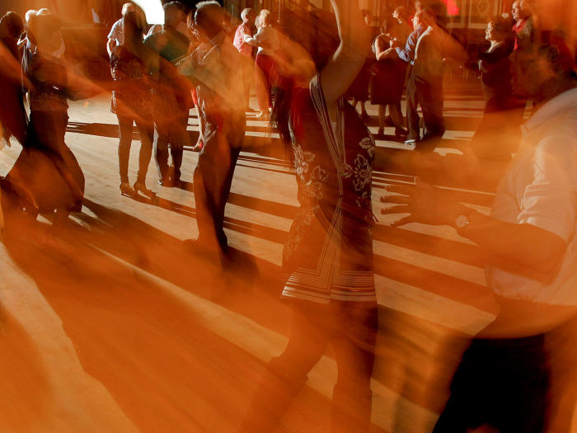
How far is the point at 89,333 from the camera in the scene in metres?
3.72

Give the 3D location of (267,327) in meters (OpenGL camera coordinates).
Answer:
(-0.12, -0.59, -3.87)

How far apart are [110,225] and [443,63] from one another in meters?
4.61

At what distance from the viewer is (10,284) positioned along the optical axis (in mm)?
4376

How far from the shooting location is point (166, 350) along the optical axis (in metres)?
3.56

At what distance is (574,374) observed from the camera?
5.75 feet

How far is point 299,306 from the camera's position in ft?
7.32

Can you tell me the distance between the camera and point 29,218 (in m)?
5.67

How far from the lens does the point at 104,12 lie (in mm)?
17928

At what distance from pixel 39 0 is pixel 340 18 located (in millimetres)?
17489

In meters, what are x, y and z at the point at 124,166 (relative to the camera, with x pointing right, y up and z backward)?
(-1.54, 0.47, -6.59)

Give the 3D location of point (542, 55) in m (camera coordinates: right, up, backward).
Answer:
(0.60, 0.38, -1.74)

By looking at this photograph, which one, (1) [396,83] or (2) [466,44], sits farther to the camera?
(2) [466,44]

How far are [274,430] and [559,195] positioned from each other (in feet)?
4.46

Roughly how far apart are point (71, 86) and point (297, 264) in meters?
3.96

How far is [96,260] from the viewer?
4.82 metres

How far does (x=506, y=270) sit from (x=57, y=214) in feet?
15.0

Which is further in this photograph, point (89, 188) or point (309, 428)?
point (89, 188)

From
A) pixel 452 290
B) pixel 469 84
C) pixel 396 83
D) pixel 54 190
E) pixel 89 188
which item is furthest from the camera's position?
pixel 469 84

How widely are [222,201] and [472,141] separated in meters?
3.86

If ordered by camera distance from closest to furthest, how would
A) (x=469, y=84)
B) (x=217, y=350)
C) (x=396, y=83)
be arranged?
(x=217, y=350) < (x=396, y=83) < (x=469, y=84)

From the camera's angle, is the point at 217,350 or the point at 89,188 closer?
the point at 217,350

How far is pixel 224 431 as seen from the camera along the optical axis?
2892 mm
